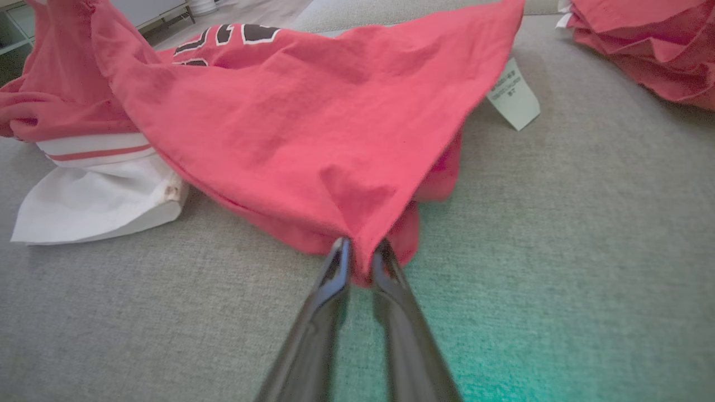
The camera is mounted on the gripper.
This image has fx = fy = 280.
Along the camera's viewing axis, how much farther is the care label seen at 514,97 than the spot at pixel 495,180, in inches?
0.8
Along the camera's viewing axis, how much farther is the spot at pixel 335,115 than the spot at pixel 639,348, in inches?
2.5
Along the camera's viewing axis, how much farther is the spot at pixel 98,235 than the spot at pixel 120,376, in inches?
1.4
From where this photo was taken, how far away is the spot at pixel 501,25, in inches?
5.4
How far away does the spot at pixel 345,255 sit from the point where this was shot, in inches?
3.6
For the log: distance between the spot at pixel 495,180 and the spot at pixel 335,115, in inches?
3.5
